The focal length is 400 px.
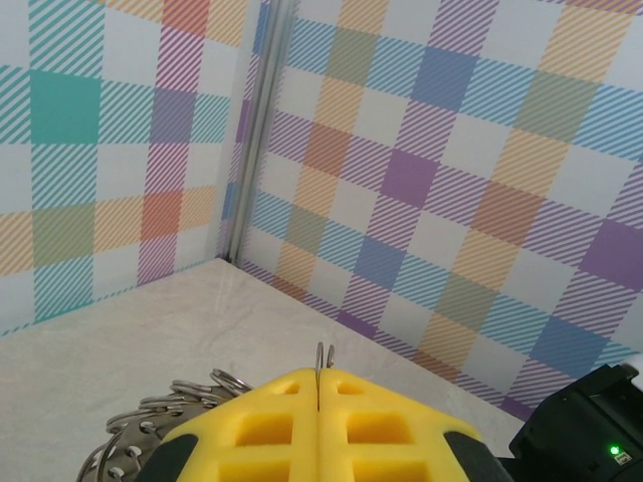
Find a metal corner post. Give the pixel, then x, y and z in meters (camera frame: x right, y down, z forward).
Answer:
(256, 132), at (-0.124, -0.231, 0.826)

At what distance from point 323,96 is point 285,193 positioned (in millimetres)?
214

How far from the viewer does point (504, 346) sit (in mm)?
703

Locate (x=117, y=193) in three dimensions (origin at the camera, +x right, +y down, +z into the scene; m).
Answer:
(-0.313, -0.077, 0.619)

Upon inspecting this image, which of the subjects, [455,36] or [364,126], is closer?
[455,36]

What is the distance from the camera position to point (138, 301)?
0.669m

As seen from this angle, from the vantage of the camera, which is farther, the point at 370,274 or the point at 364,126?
the point at 370,274

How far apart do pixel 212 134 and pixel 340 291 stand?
410 mm

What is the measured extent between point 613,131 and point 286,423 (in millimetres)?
689

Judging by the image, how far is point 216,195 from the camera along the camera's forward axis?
32.82 inches

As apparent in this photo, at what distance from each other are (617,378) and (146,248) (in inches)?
27.23

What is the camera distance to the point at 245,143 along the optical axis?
0.839m

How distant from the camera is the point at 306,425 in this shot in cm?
6.6

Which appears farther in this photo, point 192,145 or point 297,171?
point 297,171

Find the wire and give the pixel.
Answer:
[320,357]

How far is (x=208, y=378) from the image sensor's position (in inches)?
21.75

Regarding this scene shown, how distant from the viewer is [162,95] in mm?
622

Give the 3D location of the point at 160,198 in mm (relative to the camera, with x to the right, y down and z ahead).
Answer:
(-277, -78, 700)

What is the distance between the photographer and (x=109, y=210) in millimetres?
617
